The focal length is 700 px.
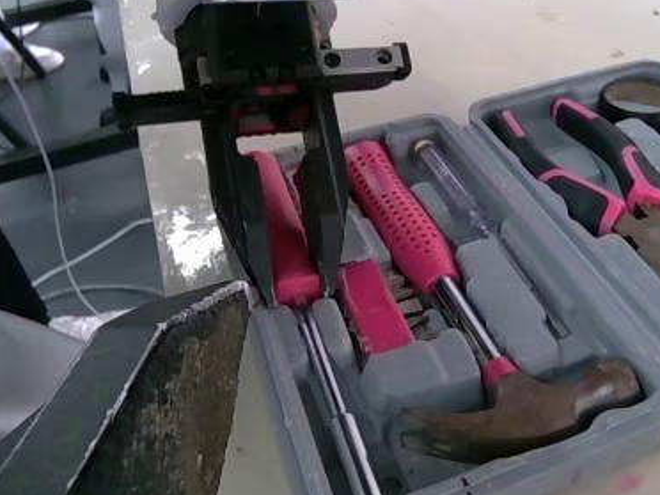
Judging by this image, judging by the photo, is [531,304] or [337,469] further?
[531,304]

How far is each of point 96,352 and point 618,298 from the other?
209mm

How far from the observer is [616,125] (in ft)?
1.06

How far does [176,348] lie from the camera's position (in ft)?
0.26

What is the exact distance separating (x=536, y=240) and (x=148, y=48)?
1.209 feet

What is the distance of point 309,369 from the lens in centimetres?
24.4

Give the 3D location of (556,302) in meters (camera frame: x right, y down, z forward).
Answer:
(0.083, 0.020, 0.246)

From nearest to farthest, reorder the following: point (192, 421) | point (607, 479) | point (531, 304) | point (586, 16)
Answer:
point (192, 421), point (607, 479), point (531, 304), point (586, 16)

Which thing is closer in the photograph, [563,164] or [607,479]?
[607,479]

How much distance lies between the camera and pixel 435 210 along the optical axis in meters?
0.30

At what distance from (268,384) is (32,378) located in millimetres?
217

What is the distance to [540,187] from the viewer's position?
11.50 inches

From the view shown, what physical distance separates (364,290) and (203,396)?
18.0 cm

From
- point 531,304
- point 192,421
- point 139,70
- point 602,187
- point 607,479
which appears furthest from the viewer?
point 139,70

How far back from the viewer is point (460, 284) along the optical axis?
26.5 cm

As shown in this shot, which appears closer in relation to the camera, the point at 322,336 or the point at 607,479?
the point at 607,479

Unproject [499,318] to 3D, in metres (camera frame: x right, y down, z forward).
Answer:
(0.061, 0.025, 0.245)

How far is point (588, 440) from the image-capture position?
200 mm

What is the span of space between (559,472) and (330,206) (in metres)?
0.12

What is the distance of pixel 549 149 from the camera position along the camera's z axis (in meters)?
0.32

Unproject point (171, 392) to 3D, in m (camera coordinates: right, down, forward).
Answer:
(-0.016, 0.015, 0.075)

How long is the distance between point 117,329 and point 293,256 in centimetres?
19.1

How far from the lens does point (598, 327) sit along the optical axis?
0.23 meters
